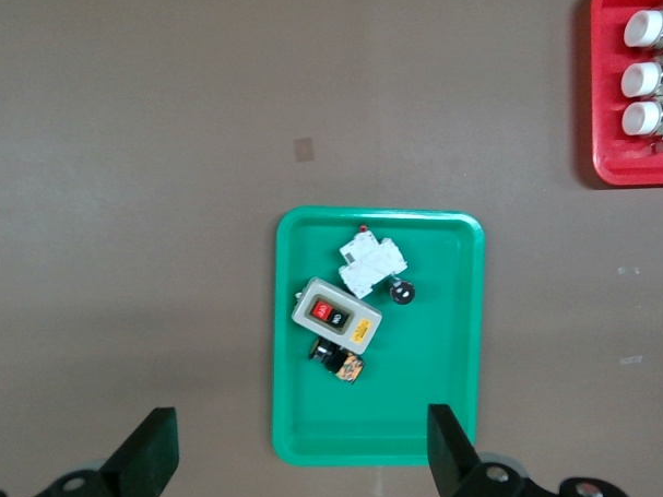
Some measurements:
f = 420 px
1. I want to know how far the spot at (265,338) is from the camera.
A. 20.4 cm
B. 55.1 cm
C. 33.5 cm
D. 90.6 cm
B.
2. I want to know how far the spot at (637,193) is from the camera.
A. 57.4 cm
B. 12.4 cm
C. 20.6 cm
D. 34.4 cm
A.
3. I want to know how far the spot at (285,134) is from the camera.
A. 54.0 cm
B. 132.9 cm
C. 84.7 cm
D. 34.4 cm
A.
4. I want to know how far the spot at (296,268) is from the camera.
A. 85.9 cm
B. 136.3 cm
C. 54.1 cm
C.
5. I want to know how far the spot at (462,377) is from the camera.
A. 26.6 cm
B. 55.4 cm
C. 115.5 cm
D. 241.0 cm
B.
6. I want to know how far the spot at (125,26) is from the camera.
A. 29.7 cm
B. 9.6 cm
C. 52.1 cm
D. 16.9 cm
C.
